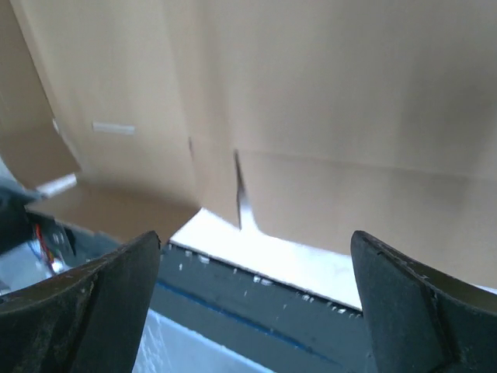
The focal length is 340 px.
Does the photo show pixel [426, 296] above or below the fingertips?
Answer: below
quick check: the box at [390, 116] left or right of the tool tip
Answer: right
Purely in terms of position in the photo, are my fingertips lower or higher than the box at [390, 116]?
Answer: lower
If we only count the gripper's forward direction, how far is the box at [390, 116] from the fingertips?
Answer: 6.4 cm
